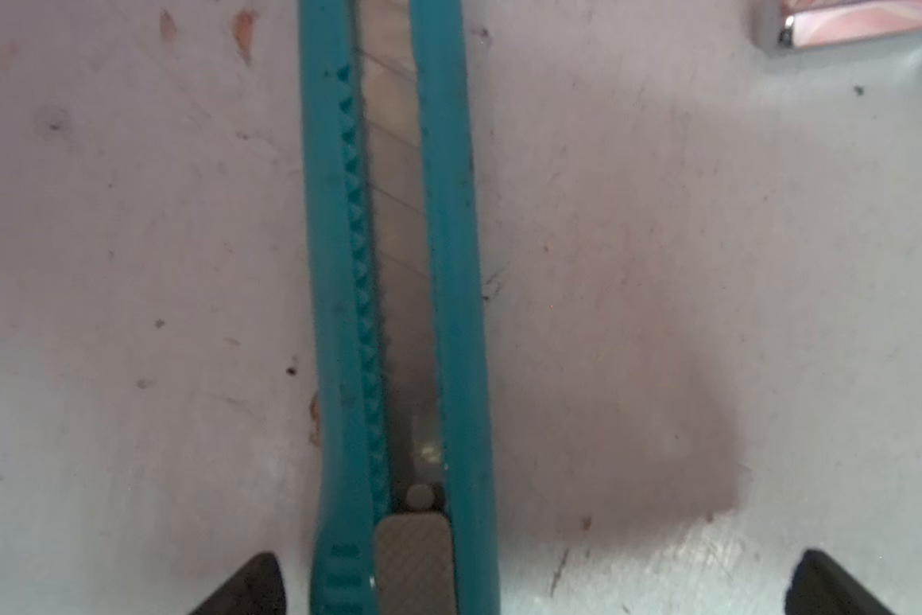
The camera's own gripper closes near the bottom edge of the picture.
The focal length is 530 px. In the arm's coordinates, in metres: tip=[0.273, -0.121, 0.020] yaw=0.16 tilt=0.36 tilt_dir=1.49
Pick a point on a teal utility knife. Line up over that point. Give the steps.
Teal utility knife: at (403, 569)
Going straight down, the gripper lands at: (521, 544)
Gap right in the picture: about -0.021 m
Gap up in the picture: about 0.005 m, after correcting for the viewing angle (in raw pixels, the point is below the landing spot)
Picture right, in the arm's axes = (cos(yaw), sin(yaw)) = (cos(0.16), sin(0.16)) = (0.987, 0.159)
Picture up, in the arm's axes = (-sin(yaw), cos(yaw)) = (-0.159, 0.987)
Move = gap right * picture right + gap up * picture up = -0.021 * (0.987, 0.159) + 0.005 * (-0.159, 0.987) = (-0.022, 0.002) m
Target = tip + move = (0.273, -0.121) + (-0.022, 0.002) = (0.251, -0.119) m
Length of the move = sqrt((-0.022)^2 + 0.002^2) = 0.022 m
Lined up before moving (within 0.02 m)? 0.022 >= 0.02, so no
